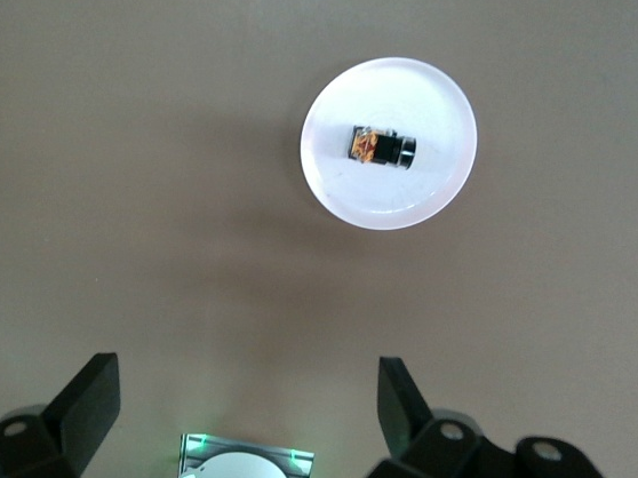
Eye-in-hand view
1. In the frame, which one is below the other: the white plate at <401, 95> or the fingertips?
The fingertips
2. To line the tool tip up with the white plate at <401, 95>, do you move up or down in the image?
Up
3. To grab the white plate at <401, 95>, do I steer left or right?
Right
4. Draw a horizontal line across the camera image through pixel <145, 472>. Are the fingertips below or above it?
Above
